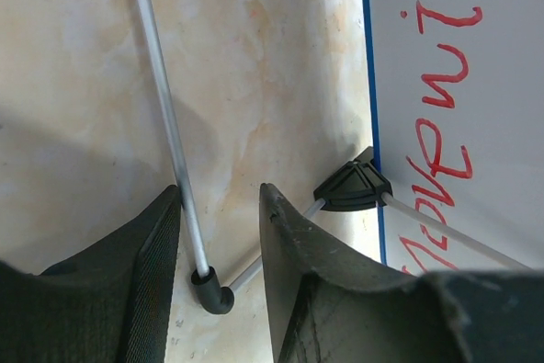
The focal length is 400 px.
The off-center distance of the whiteboard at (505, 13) from the gripper centerline is 10.3 cm right.
In the gripper's forward direction, the gap from the tips to the whiteboard measures 4.5 cm.
